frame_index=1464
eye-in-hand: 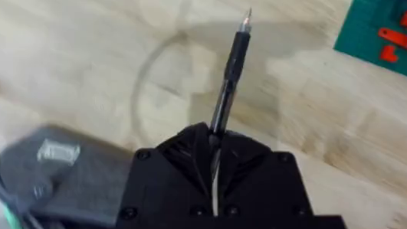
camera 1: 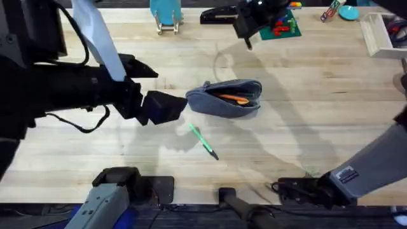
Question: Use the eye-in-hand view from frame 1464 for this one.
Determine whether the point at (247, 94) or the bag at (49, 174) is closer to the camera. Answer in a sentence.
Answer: Of the point at (247, 94) and the bag at (49, 174), the shallower in depth is the bag at (49, 174).

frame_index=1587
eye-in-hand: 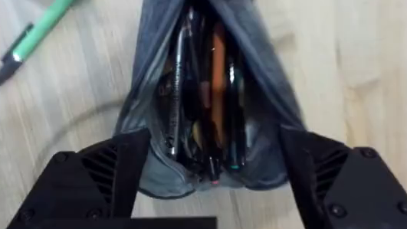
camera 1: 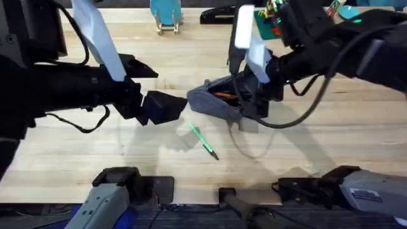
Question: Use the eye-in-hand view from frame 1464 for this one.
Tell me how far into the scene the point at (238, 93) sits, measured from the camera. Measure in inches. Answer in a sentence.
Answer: The distance from the camera to the point at (238, 93) comes out to 13.3 inches.

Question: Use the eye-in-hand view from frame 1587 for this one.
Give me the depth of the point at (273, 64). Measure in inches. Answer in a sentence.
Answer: From where the picture was taken, the point at (273, 64) is about 7.9 inches away.

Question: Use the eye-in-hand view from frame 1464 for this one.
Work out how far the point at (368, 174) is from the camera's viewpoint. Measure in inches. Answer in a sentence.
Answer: The point at (368, 174) appears at a camera distance of 14.4 inches.

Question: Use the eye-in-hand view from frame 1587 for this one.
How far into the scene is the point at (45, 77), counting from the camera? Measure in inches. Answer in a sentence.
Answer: From where the picture was taken, the point at (45, 77) is about 10.6 inches away.

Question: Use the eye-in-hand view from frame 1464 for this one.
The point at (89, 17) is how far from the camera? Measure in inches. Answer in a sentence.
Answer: The photo places the point at (89, 17) at a depth of 12.5 inches.

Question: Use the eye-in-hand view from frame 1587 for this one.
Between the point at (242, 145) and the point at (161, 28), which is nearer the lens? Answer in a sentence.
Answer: Looking at the point at (161, 28) and the point at (242, 145), what sits nearer the lens is the point at (161, 28).

